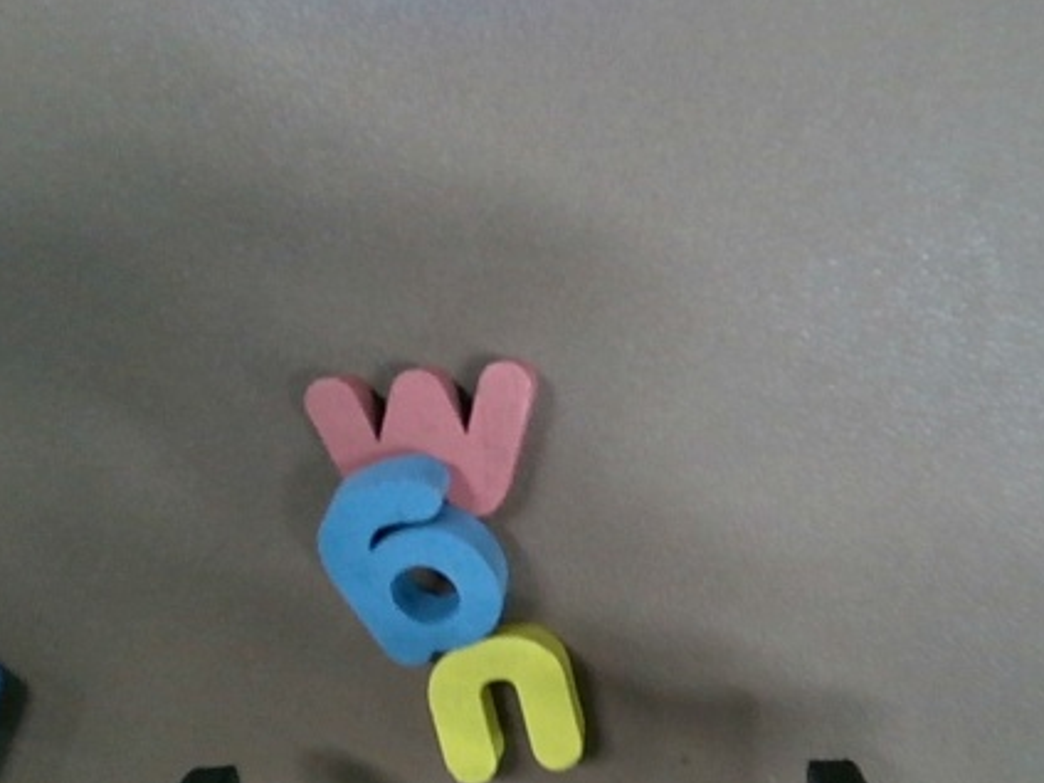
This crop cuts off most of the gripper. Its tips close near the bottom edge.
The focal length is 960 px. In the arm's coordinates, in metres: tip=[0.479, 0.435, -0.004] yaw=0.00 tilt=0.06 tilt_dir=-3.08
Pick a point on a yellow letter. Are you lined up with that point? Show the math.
Yellow letter: at (522, 658)
Where the gripper would land: (528, 773)
Offset right in the image ≈ 0.001 m
Offset up in the image ≈ 0.023 m
Image right, in the arm's axes = (cos(yaw), sin(yaw)) = (cos(0.00), sin(0.00)) = (1.000, 0.000)
Image up, in the arm's axes = (-sin(yaw), cos(yaw)) = (0.000, 1.000)
Move = offset right * image right + offset up * image up = 0.001 * (1.000, 0.000) + 0.023 * (0.000, 1.000) = (0.001, 0.023) m
New position = tip + move = (0.479, 0.435) + (0.001, 0.023) = (0.480, 0.458) m
Distance to move = sqrt(0.001^2 + 0.023^2) = 0.023 m
Lined up (within 0.02 m)? 0.023 >= 0.02, so no
